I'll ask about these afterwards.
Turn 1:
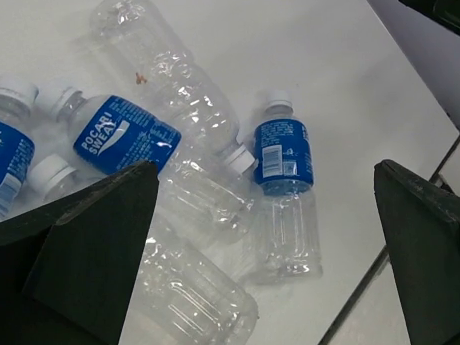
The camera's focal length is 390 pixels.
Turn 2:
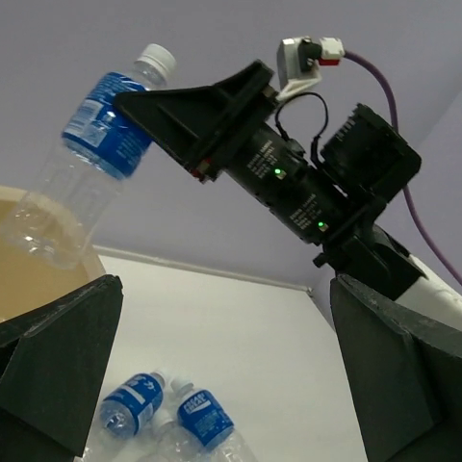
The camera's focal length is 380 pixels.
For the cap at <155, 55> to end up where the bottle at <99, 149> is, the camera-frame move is 3.2 cm left, 9.0 cm down and 4.1 cm back.
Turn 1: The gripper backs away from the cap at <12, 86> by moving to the right.
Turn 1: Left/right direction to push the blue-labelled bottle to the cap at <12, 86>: left.
